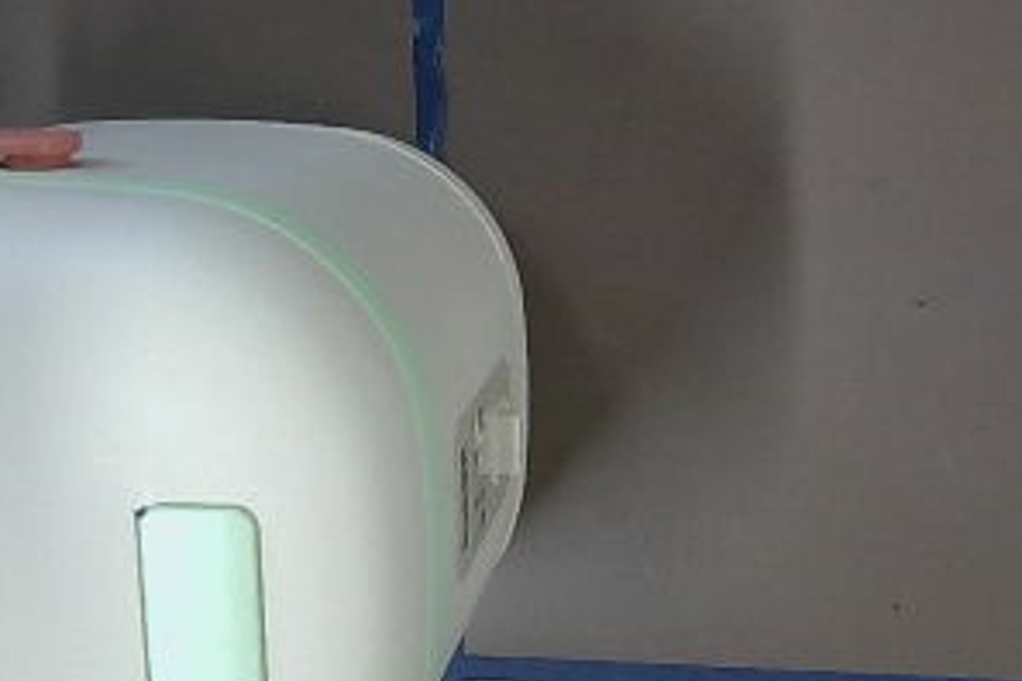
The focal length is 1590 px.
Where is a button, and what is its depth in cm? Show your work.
Pixel: (197, 555)
Opposite edges: (142, 605), (263, 605)
Span in the image = 263 − 142 = 121 px
True span ≈ 2.6 cm
Depth = focal length × true span / span in the image = 1590 × 2.6 / 121 = 34.2 cm
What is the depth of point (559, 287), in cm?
50.6
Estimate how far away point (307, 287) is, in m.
0.34
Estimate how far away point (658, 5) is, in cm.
48.2
